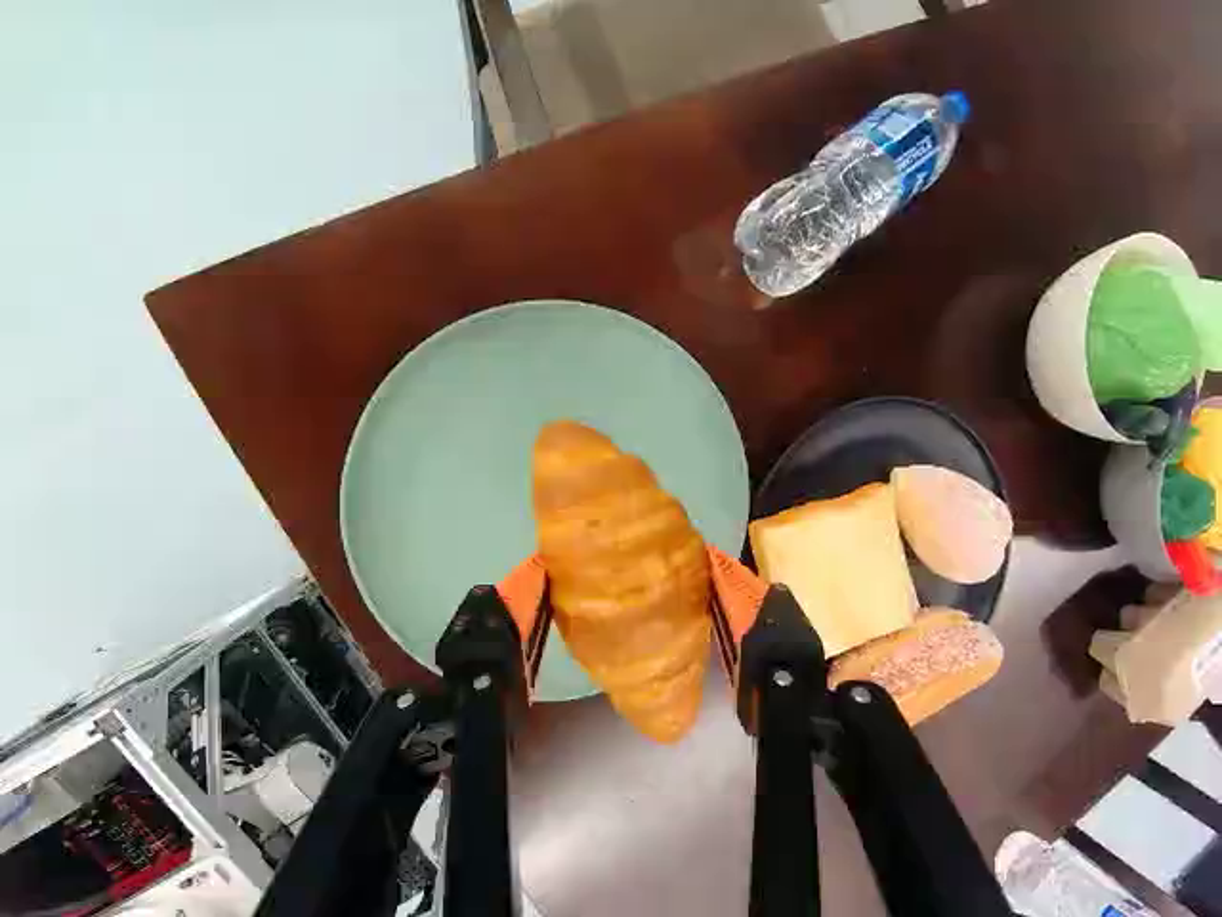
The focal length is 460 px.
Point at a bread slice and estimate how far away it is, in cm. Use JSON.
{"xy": [837, 572], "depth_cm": 32.5}
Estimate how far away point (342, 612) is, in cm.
28.3
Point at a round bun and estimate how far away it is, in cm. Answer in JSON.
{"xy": [953, 522], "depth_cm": 33.4}
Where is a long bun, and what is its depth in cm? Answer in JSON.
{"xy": [921, 660], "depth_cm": 32.9}
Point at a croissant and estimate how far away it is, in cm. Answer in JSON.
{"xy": [623, 575], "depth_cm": 16.0}
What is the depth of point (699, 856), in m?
0.36
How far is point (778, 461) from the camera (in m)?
0.33
